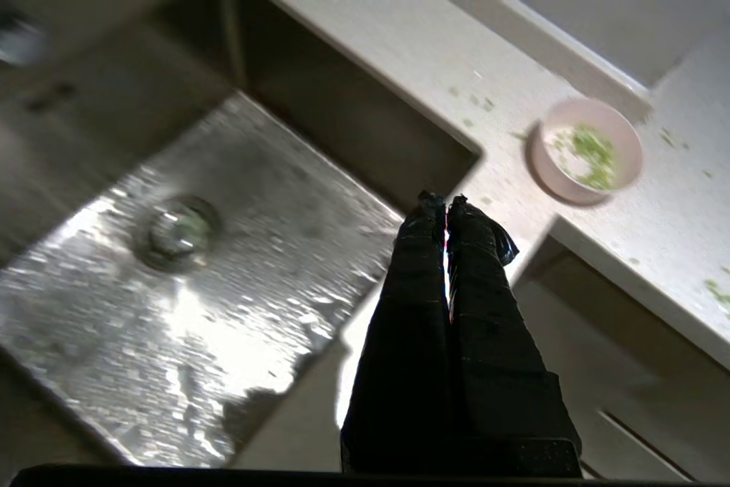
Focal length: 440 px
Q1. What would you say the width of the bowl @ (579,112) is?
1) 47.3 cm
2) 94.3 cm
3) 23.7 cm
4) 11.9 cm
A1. 4

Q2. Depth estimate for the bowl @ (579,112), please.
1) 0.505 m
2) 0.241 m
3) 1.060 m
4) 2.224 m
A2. 1

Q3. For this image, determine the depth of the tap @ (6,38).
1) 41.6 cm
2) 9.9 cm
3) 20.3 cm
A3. 1

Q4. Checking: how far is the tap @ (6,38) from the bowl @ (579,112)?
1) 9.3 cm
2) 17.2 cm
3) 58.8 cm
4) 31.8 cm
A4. 3

